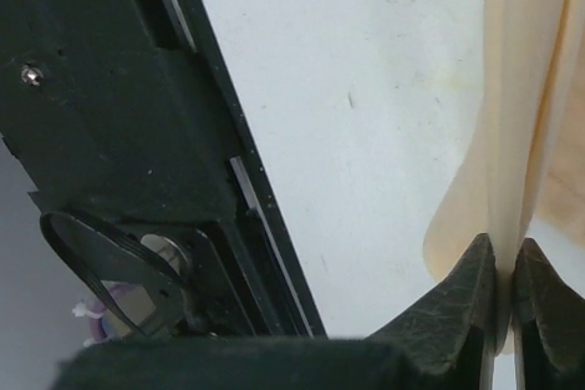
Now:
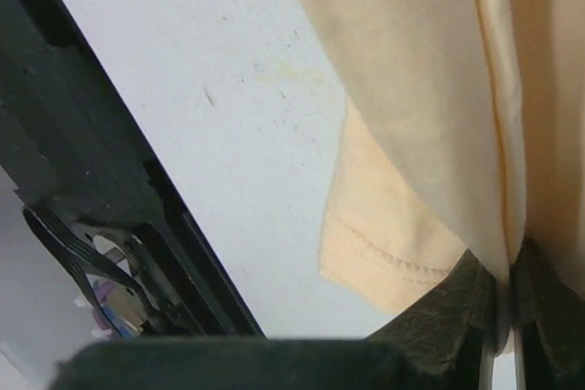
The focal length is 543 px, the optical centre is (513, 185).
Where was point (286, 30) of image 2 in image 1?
[462, 48]
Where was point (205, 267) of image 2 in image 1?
[264, 263]
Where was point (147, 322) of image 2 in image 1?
[184, 320]
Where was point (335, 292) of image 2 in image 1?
[429, 274]
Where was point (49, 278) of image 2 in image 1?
[26, 290]
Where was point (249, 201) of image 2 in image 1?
[359, 194]
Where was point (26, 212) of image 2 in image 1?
[49, 215]
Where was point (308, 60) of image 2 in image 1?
[476, 73]
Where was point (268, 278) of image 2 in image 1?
[352, 267]
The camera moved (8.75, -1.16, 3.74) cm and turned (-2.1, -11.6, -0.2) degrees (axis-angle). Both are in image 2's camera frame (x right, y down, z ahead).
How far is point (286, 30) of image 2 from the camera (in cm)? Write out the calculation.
Same point in image 1: (462, 48)
Lens distortion: small
Corrected for the turn = (462, 48) rotated by (2.1, 11.6, 0.2) degrees = (573, 26)
Disparity in x = 573 - 286 = 287 px
Pixels from centre = 573 - 513 = 60 px
Depth = (focal length × move right - pixels from centre × move ahead) / disparity = (543 × 8.75 - 60 × 3.74) / 287 = (4751.25 - 224.4) / 287 = 4526.85 / 287 = 15.8 cm
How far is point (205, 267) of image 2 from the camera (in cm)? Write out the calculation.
Same point in image 1: (264, 263)
Lens distortion: small
Corrected for the turn = (264, 263) rotated by (2.1, 11.6, 0.2) degrees = (388, 238)
Disparity in x = 388 - 205 = 183 px
Pixels from centre = 388 - 513 = -125 px
Depth = (focal length × move right - pixels from centre × move ahead) / disparity = (543 × 8.75 - (-125) × 3.74) / 183 = (4751.25 - (-467.5)) / 183 = 5218.75 / 183 = 28.5 cm
